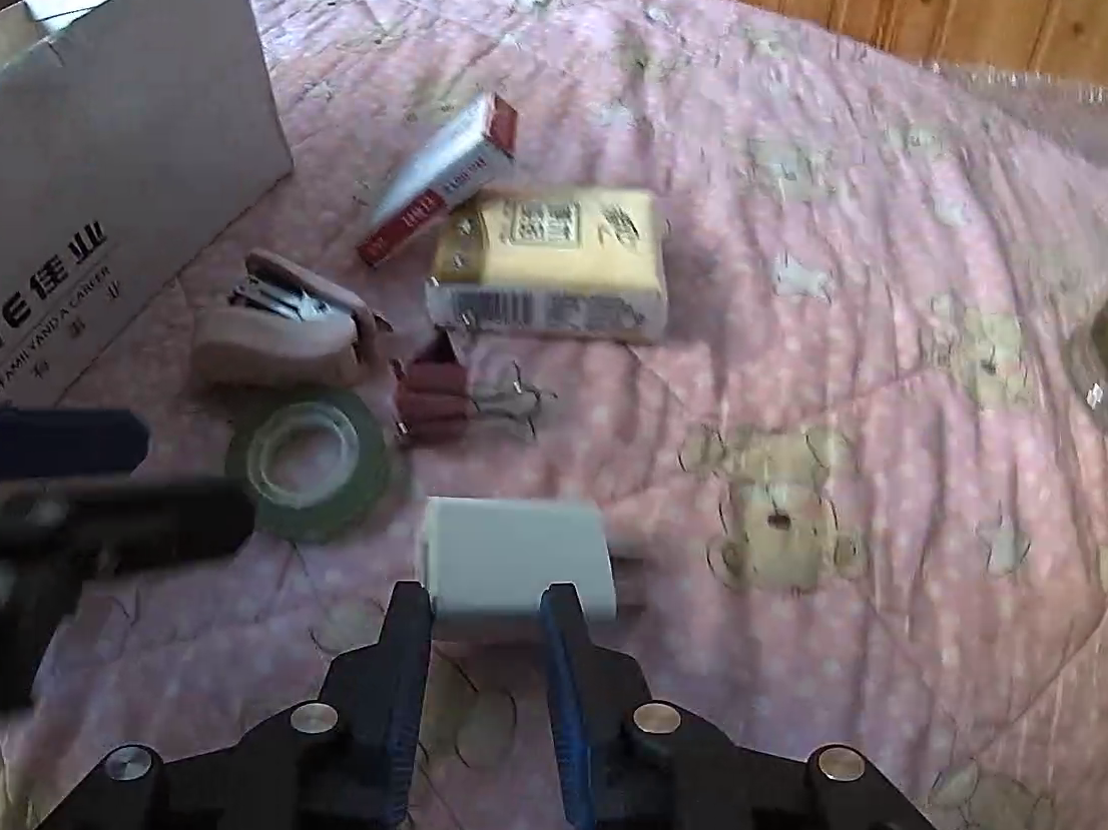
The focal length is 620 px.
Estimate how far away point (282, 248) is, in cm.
23.0
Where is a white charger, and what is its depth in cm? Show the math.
Position in the image: (519, 555)
Edge pixels: (416, 568), (612, 568)
Size in the image = 612 − 416 = 196 px
Real size ≈ 4.2 cm
Distance from the camera = focal length × real size ÷ size in the image = 620 × 4.2 ÷ 196 = 13.3 cm
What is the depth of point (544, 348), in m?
0.195
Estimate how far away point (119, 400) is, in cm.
19.6
